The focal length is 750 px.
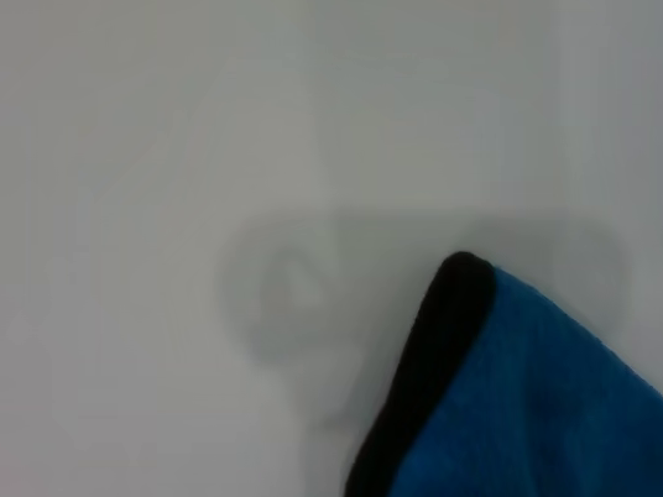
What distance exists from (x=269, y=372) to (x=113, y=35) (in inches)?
3.30

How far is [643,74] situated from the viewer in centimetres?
22.3

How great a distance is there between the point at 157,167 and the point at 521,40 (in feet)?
0.343

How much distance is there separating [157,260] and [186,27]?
5.2cm

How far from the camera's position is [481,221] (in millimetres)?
202

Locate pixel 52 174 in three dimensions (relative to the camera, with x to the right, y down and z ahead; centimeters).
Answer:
(-5.9, -1.6, 15.9)

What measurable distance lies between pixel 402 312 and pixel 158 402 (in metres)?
0.065

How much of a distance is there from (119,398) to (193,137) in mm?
61

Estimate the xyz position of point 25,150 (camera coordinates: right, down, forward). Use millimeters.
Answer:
(-64, -20, 157)

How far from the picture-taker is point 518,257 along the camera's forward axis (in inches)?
8.15

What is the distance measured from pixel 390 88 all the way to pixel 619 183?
0.257ft

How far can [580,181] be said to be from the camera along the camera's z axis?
0.215 metres

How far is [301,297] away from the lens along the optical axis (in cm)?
18.2

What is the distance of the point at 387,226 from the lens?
0.624ft

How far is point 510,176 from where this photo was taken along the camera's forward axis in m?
0.205

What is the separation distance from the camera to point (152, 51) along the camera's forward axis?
166 millimetres

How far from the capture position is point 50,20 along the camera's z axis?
15.8 cm

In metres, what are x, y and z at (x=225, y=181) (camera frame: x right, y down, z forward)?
(-0.024, -0.016, 0.173)
